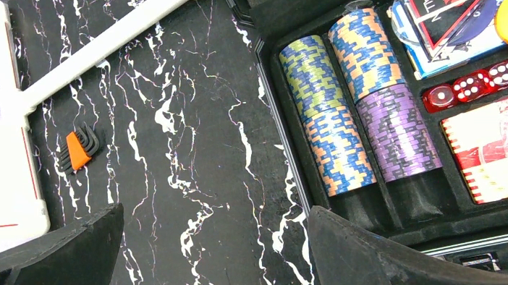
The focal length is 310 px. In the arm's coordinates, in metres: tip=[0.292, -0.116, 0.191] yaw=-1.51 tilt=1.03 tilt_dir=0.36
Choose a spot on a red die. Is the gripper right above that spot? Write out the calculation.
Red die: at (438, 95)
Where the gripper would land: (293, 205)
Error right in the image ≈ 0.118 m
Error up in the image ≈ 0.085 m
Image right, in the arm's axes = (cos(yaw), sin(yaw)) = (cos(-1.51), sin(-1.51)) = (0.061, -0.998)
Image up, in the arm's axes = (-sin(yaw), cos(yaw)) = (0.998, 0.061)
Move = error right * image right + error up * image up = 0.118 * (0.061, -0.998) + 0.085 * (0.998, 0.061) = (0.092, -0.113) m
New position = tip + move = (0.292, -0.116) + (0.092, -0.113) = (0.384, -0.229) m
Length of the move = sqrt(0.092^2 + (-0.113)^2) = 0.146 m
Lined up (within 0.02 m)? 0.146 >= 0.02, so no
